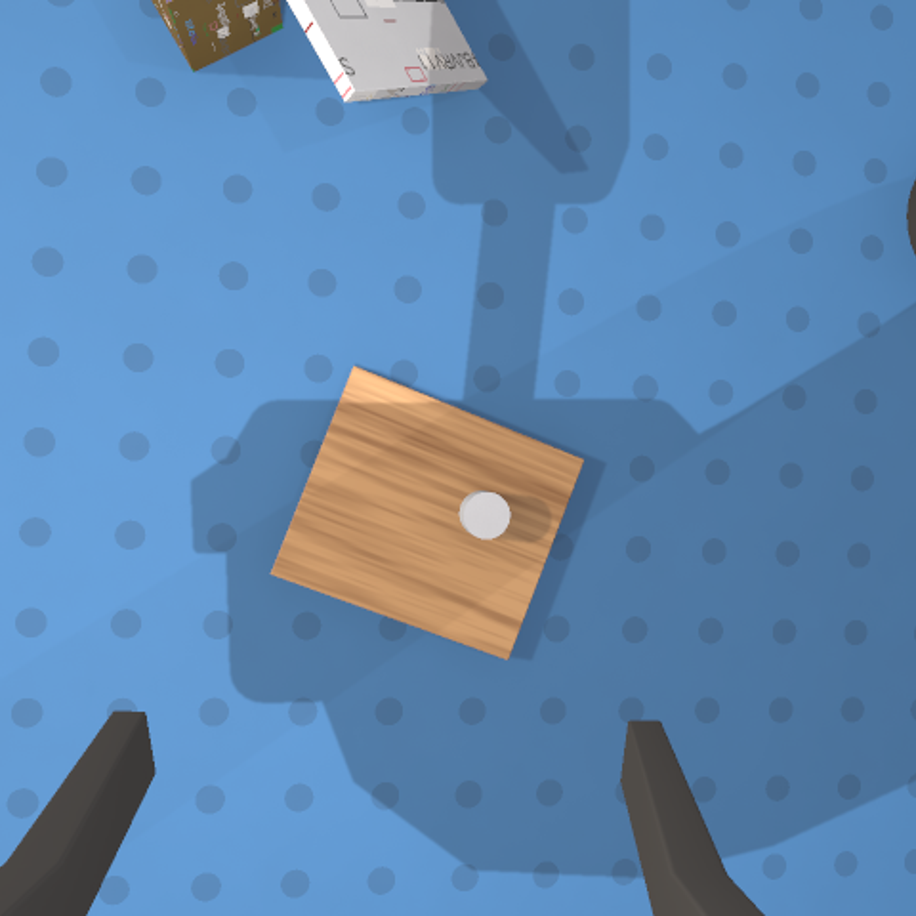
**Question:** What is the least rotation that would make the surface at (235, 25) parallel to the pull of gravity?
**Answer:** Around 0°

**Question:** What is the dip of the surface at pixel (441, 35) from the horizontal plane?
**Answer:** Around 39°

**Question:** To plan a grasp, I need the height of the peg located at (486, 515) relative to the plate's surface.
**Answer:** Around 0.6 inches

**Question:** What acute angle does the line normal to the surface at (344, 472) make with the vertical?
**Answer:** Around 0°

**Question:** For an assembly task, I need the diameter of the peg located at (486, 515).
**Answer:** Around 0.9 inches

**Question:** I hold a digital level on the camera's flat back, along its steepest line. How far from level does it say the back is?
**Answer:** Around 8°

